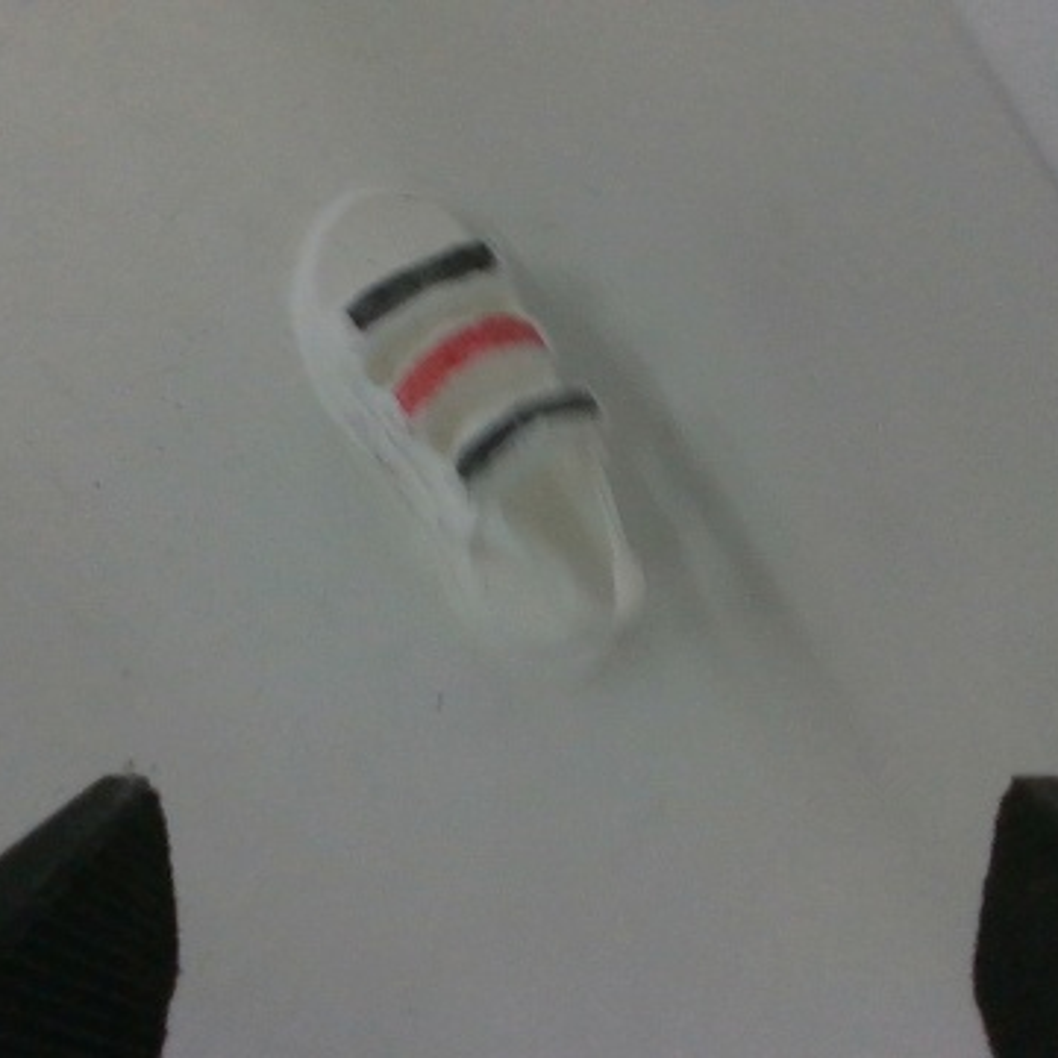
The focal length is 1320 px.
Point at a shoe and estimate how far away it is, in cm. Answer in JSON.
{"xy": [462, 412], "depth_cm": 30.8}
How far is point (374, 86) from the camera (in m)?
0.345
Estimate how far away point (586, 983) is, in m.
0.350
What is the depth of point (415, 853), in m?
0.335
